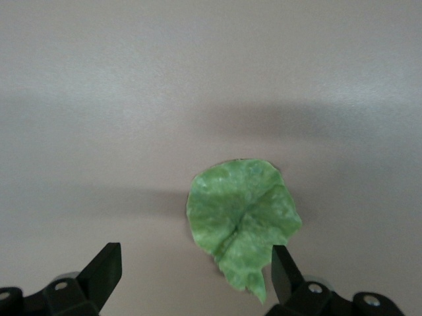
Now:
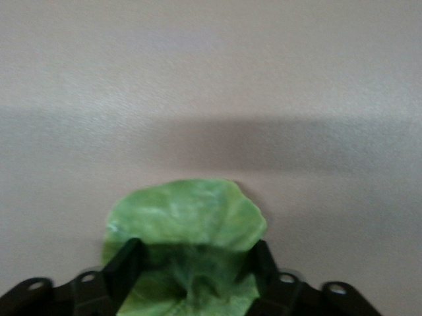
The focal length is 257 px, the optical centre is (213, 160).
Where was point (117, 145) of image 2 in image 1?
[205, 140]
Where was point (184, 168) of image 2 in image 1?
[243, 153]
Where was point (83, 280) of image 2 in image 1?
on the gripper
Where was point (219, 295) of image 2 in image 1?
[261, 224]
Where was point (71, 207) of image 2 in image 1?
[178, 174]
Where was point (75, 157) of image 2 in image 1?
[182, 146]
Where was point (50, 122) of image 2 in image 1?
[168, 127]
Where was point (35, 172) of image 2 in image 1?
[159, 155]
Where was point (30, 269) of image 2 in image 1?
[154, 209]
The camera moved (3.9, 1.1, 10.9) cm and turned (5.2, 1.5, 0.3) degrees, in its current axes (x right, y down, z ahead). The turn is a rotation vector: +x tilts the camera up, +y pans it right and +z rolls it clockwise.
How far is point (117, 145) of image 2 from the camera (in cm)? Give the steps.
In image 1: (205, 140)
Lens distortion: small
Without the rotation = (205, 140) rotated by (-5.2, -1.5, -0.3) degrees = (198, 163)
Disparity in x = 198 - 117 = 81 px
Pixels from centre = 198 - 213 = -15 px
Depth = (focal length × move right - pixels from centre × move ahead) / disparity = (257 × 3.9 - (-15) × 10.9) / 81 = (1002.3 - (-163.5)) / 81 = 1165.8 / 81 = 14.4 cm
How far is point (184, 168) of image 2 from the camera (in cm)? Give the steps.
In image 1: (243, 153)
Lens distortion: small
Without the rotation = (243, 153) rotated by (-5.2, -1.5, -0.3) degrees = (236, 176)
Disparity in x = 236 - 184 = 52 px
Pixels from centre = 236 - 213 = 23 px
Depth = (focal length × move right - pixels from centre × move ahead) / disparity = (257 × 3.9 - 23 × 10.9) / 52 = (1002.3 - 250.7) / 52 = 751.6 / 52 = 14.5 cm
